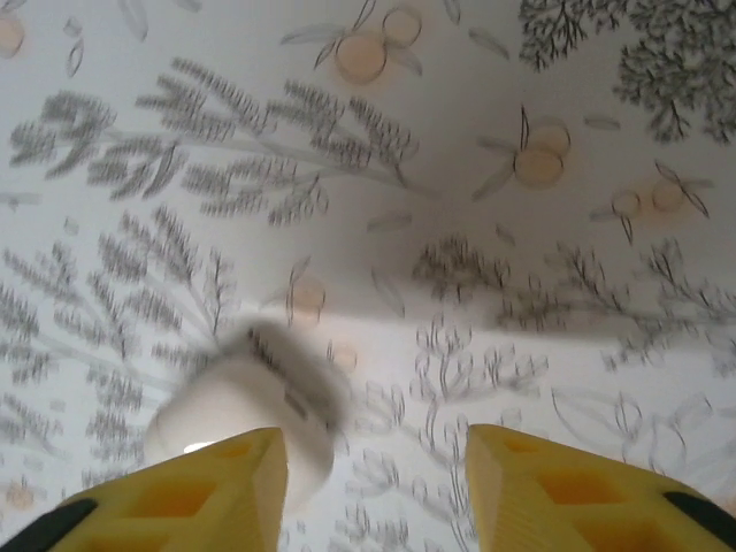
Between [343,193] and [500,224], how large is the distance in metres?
0.039

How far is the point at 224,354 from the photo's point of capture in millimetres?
129

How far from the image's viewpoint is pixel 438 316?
11.8 centimetres

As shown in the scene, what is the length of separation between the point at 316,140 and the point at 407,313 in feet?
0.162

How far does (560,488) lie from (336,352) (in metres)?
0.068

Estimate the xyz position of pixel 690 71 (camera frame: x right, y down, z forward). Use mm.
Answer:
(68, -44, 95)

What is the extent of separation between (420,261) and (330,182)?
1.18 inches

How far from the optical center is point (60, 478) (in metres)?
0.151

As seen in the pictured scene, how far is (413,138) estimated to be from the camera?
106 millimetres

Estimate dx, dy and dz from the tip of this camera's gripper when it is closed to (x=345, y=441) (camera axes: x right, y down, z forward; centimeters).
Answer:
(-0.9, 1.3, 3.9)

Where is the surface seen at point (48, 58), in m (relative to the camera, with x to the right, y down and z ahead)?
(-0.081, -0.054, 0.111)

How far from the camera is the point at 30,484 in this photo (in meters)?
0.153

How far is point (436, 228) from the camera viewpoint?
0.111 meters

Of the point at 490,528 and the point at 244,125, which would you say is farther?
the point at 244,125

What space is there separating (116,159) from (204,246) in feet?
0.104

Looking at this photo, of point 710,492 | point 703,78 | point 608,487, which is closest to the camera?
point 608,487

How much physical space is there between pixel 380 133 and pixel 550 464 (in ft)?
0.255

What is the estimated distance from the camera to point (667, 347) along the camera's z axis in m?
0.113

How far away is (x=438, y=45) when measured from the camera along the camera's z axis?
100 millimetres

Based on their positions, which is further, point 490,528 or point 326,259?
point 326,259

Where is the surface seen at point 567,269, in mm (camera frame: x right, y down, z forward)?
(48, -1, 110)

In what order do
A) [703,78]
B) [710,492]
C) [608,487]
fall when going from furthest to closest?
[710,492] > [703,78] > [608,487]

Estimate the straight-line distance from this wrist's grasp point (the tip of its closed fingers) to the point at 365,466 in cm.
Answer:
4.6

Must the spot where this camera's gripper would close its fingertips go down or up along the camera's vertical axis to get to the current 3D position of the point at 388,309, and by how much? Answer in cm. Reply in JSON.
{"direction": "up", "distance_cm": 2.7}

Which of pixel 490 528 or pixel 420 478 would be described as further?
pixel 420 478

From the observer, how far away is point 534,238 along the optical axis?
0.109 metres

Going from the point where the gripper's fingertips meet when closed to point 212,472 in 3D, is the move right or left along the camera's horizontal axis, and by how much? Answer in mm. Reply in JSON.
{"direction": "left", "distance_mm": 27}
